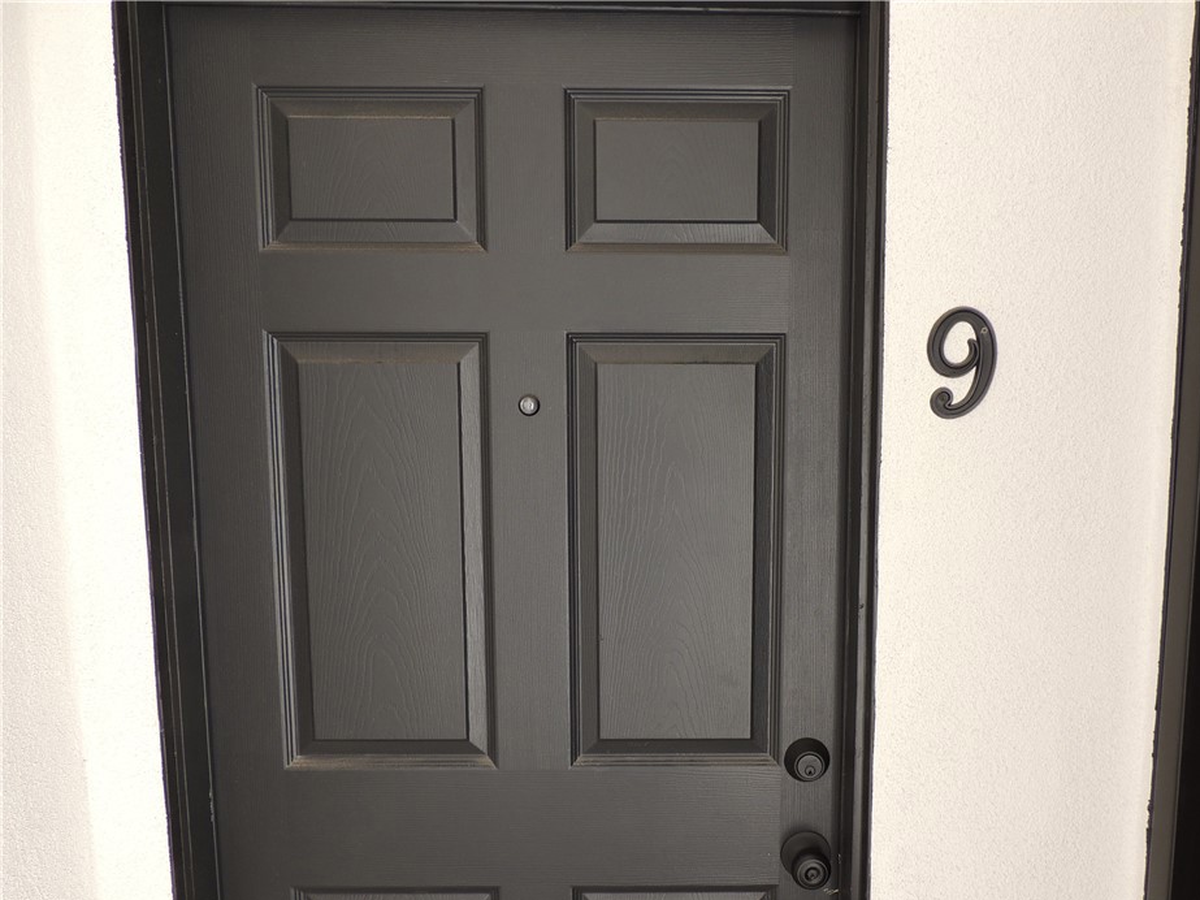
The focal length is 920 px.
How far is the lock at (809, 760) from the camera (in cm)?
128.6
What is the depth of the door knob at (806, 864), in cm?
128.4
